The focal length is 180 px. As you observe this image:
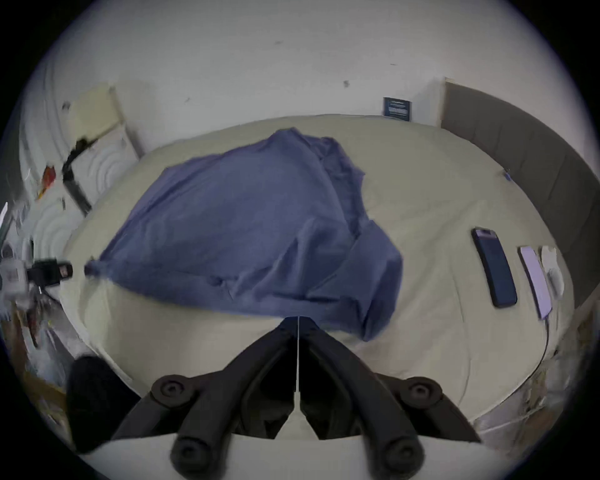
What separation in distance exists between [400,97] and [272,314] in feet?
3.948

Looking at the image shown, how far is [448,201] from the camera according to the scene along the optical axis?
0.266 metres

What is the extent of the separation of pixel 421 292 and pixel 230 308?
22.5 cm

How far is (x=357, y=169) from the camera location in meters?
0.326

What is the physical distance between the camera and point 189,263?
22.3 centimetres

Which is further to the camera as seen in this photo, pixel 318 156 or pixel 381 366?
pixel 318 156

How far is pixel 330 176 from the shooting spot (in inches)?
12.56

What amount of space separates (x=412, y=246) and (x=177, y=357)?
337 mm

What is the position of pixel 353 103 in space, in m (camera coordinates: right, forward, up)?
(0.302, 0.780, 0.773)

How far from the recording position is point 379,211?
264mm

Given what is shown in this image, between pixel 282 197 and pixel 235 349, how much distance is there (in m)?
0.233

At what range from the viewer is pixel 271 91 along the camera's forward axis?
0.760 metres

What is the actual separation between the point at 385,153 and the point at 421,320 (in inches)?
16.05

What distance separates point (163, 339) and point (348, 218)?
0.303 m

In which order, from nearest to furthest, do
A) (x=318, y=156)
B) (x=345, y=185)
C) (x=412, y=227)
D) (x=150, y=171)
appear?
(x=412, y=227) → (x=345, y=185) → (x=318, y=156) → (x=150, y=171)

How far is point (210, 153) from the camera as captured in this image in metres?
0.523

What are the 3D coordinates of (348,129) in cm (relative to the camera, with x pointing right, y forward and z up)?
(17.9, 55.5, 40.7)

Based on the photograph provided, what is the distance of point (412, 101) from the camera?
690 mm

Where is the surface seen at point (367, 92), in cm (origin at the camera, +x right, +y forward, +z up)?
(37.6, 71.5, 82.2)

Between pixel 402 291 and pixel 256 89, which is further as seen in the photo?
pixel 256 89

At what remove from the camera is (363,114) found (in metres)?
0.820

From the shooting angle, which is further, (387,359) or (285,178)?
(285,178)

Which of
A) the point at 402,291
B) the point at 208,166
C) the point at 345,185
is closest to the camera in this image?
the point at 402,291
